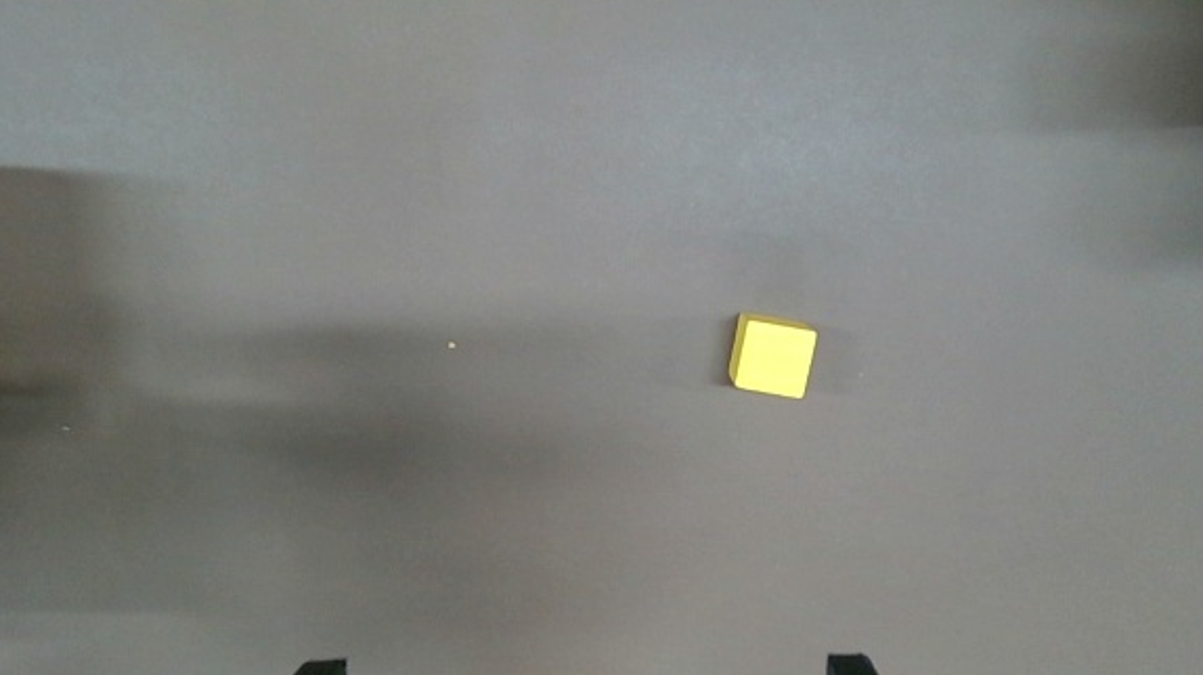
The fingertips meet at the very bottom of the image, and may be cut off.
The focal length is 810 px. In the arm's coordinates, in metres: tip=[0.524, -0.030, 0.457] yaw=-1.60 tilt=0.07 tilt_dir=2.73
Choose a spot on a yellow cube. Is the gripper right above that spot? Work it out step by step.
Yellow cube: pixel (774, 346)
Going straight down, the gripper lands at: (638, 343)
Gap right in the picture: about 0.096 m
Gap up in the picture: about 0.003 m
Picture right, in the arm's axes = (cos(yaw), sin(yaw)) = (cos(-1.60), sin(-1.60)) = (-0.029, -1.000)
Picture up, in the arm's axes = (-sin(yaw), cos(yaw)) = (1.000, -0.029)
Move = gap right * picture right + gap up * picture up = 0.096 * (-0.029, -1.000) + 0.003 * (1.000, -0.029) = (0.000, -0.096) m
Goal = tip + move = (0.524, -0.030) + (0.000, -0.096) = (0.524, -0.126) m
Length of the move = sqrt(0.000^2 + (-0.096)^2) = 0.096 m
Lined up (within 0.02 m)? 0.096 >= 0.02, so no
